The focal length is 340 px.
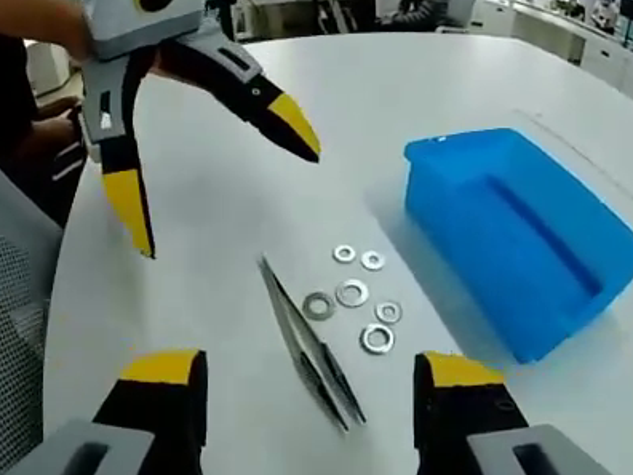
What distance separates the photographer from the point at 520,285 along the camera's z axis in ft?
0.502

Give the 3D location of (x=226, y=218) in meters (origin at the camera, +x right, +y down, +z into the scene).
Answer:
(-0.069, -0.014, 0.250)

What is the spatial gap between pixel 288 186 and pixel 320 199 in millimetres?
31

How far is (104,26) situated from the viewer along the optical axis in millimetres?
133

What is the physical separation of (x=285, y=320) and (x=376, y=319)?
52 millimetres

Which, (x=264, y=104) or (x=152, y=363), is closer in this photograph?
(x=152, y=363)

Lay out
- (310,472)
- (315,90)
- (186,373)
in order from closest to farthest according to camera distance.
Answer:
(186,373) < (310,472) < (315,90)

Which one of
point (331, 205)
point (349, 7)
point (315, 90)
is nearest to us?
point (331, 205)

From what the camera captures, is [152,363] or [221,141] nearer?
[152,363]

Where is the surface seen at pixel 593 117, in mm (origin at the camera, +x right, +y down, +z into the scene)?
(493, -195, 417)

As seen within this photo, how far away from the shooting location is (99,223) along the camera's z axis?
24.3 centimetres

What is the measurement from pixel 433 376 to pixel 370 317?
0.103m

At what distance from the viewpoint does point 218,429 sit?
5.65 inches

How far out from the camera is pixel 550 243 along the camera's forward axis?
222 millimetres

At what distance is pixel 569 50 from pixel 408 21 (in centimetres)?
201.5

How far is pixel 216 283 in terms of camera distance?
0.207 m

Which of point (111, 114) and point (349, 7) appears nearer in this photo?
point (111, 114)

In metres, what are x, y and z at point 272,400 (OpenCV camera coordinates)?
(-0.022, 0.083, 0.156)

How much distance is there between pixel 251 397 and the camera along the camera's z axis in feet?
0.515

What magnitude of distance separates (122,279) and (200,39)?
0.173 metres

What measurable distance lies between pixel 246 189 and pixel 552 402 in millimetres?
271

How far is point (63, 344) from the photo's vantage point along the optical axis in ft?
0.540

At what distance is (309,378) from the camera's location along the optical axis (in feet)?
0.544
